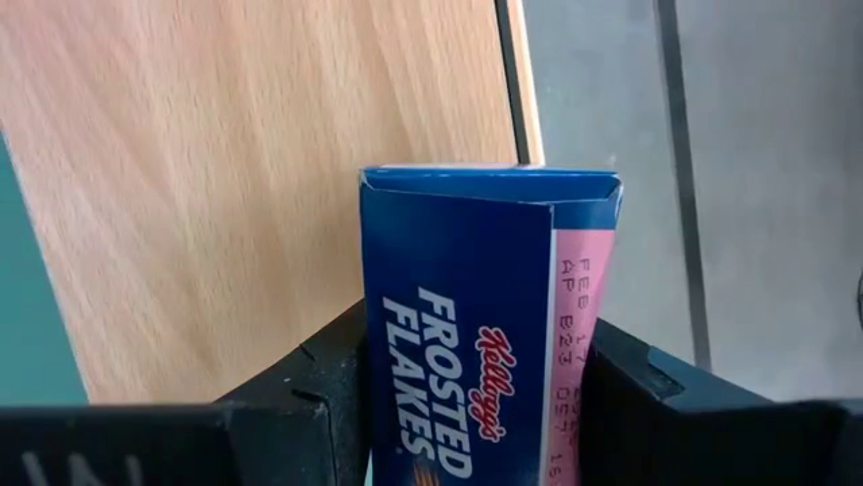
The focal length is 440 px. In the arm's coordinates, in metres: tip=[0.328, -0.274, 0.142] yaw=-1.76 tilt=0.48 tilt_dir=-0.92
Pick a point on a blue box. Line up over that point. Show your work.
Blue box: pixel (478, 326)
Going straight down, the gripper lands at: (385, 283)
Offset right in the image ~ -0.016 m (measured in the arm's xy plane; from this camera angle, the point appears right of the landing spot)
Offset up in the image ~ 0.006 m (measured in the arm's xy plane; from this camera angle, the point appears below the landing spot)
Image right, in the arm's axes = (cos(yaw), sin(yaw)) = (cos(-1.76), sin(-1.76)) = (-0.188, -0.982)
Image up, in the arm's axes = (-sin(yaw), cos(yaw)) = (0.982, -0.188)
Move = offset right * image right + offset up * image up = -0.016 * (-0.188, -0.982) + 0.006 * (0.982, -0.188) = (0.009, 0.015) m
Goal = tip + move = (0.328, -0.274) + (0.009, 0.015) = (0.337, -0.259) m
Length of the move = sqrt(0.009**2 + 0.015**2) = 0.017 m
Already lined up (within 0.02 m)? 0.017 < 0.02, so yes
